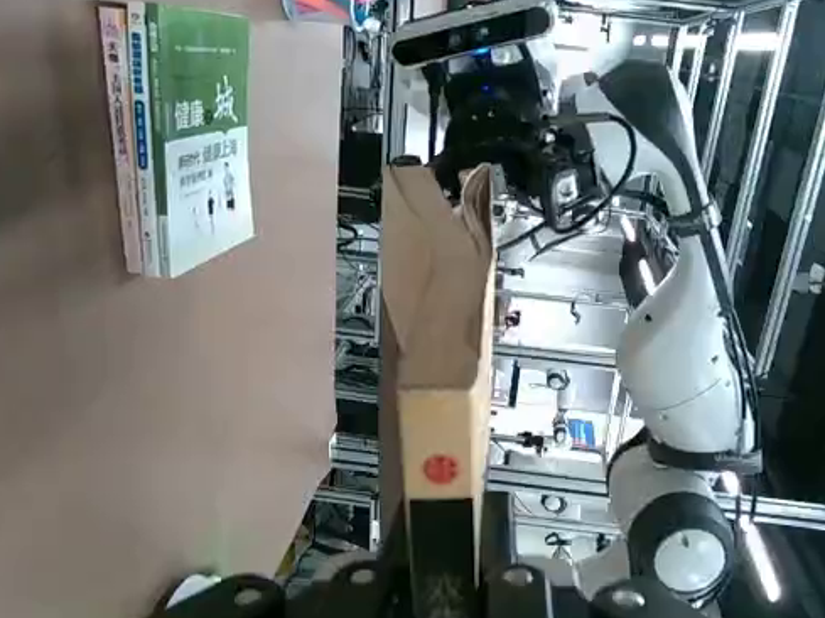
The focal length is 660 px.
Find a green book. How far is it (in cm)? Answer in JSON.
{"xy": [199, 48], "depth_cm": 59.7}
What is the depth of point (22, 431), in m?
0.498
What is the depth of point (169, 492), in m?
0.737
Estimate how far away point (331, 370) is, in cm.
135.9
